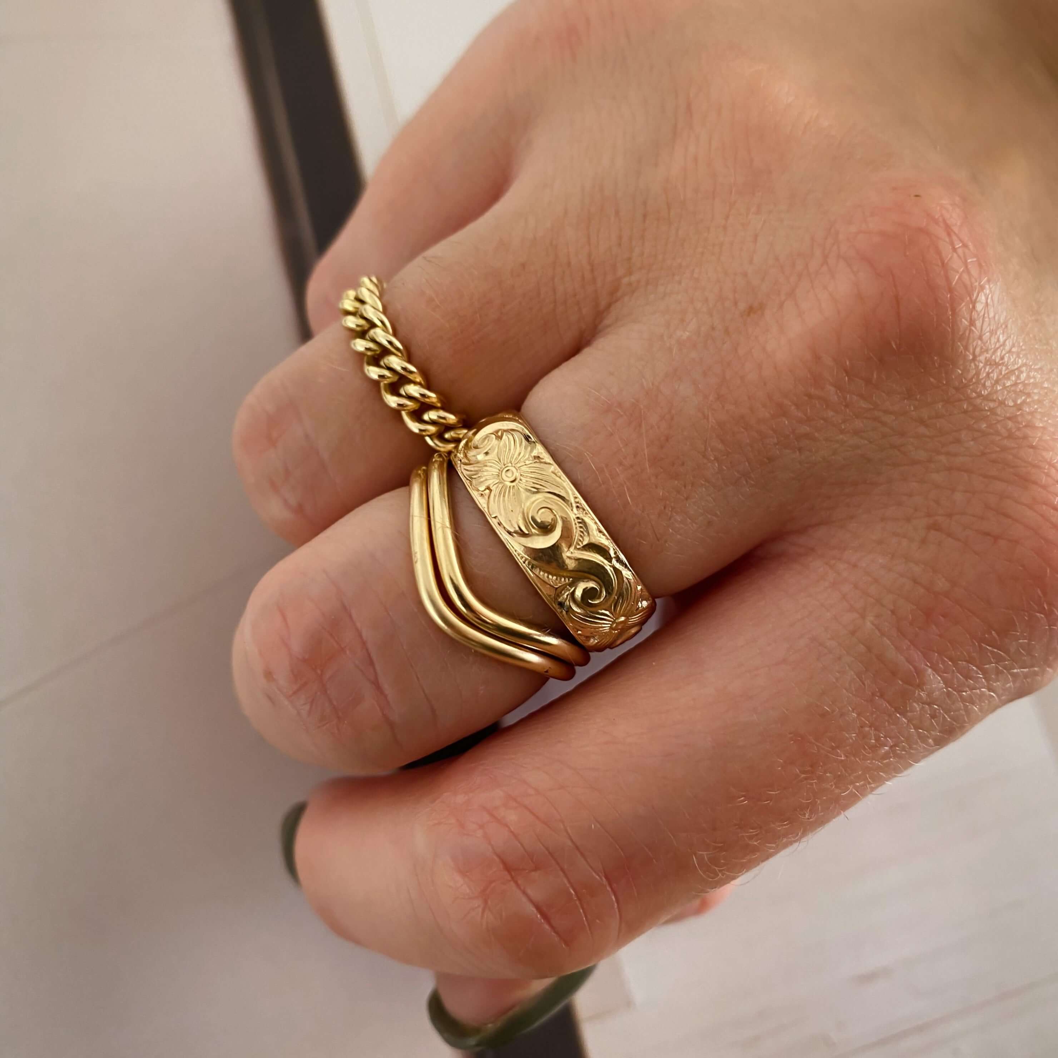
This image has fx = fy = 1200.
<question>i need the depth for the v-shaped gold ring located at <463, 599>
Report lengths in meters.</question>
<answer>It's roughly 0.099 m from the lens.</answer>
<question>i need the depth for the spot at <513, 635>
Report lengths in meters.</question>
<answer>It's roughly 0.100 m from the lens.</answer>
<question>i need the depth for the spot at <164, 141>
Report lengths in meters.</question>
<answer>It's roughly 0.146 m from the lens.</answer>
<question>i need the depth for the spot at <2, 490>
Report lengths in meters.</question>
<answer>It's roughly 0.130 m from the lens.</answer>
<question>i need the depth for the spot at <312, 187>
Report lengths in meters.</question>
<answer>It's roughly 0.148 m from the lens.</answer>
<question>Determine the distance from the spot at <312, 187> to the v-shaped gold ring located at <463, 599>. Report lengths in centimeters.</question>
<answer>roughly 7.1 cm</answer>
